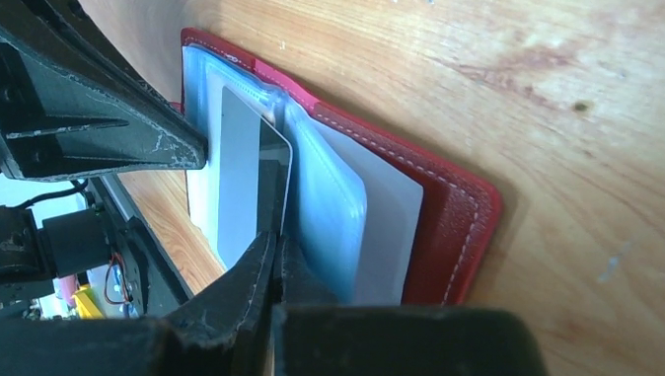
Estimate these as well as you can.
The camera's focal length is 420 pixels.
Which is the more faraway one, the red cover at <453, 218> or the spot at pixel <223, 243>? the spot at pixel <223, 243>
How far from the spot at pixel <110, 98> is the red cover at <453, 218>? 13.8 centimeters
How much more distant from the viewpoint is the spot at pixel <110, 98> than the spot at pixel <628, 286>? 8.2 centimeters
